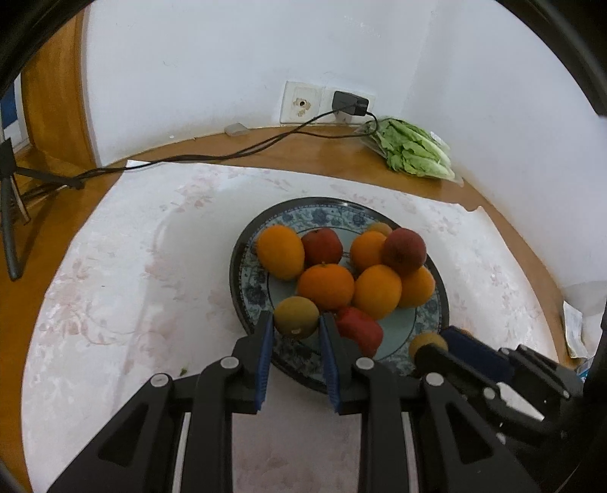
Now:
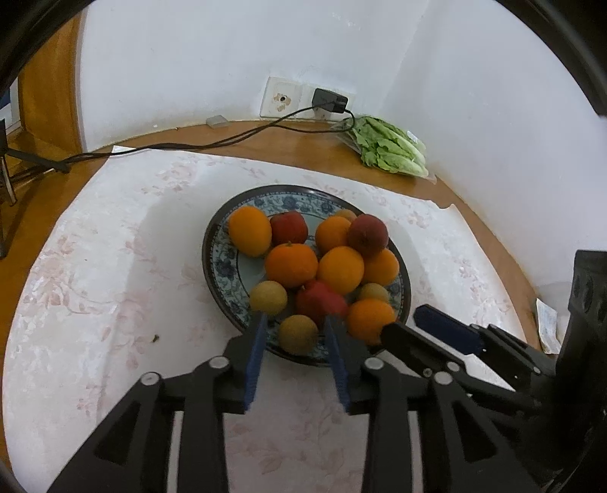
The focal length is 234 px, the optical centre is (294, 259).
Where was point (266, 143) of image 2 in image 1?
[288, 150]
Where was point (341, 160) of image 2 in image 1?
[367, 165]
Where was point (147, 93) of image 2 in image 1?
[160, 104]
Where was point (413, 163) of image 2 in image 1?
[439, 165]
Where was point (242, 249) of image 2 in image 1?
[272, 272]
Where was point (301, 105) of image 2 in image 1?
[321, 109]
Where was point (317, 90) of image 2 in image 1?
[336, 93]
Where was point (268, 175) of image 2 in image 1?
[293, 186]
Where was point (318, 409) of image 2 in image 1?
[354, 437]
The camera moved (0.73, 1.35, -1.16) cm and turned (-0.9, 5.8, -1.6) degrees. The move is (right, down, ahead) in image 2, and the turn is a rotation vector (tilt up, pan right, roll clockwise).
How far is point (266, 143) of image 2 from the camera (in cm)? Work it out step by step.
Same point in image 1: (288, 150)
Lens distortion: too large to triangulate
Estimated depth ≈ 33.5 cm
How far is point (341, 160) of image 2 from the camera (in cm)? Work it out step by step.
Same point in image 1: (367, 165)
Lens distortion: too large to triangulate
Estimated depth ≈ 37.2 cm
